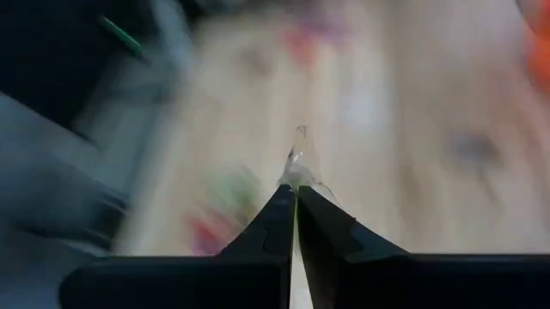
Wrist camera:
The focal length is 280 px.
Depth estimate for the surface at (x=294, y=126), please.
That's 38.6 cm.
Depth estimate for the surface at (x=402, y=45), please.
That's 37.7 cm.
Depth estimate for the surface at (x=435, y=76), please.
That's 33.6 cm.
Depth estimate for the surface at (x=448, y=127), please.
That's 30.2 cm.
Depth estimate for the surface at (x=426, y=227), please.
That's 26.7 cm.
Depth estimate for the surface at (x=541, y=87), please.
That's 28.2 cm.
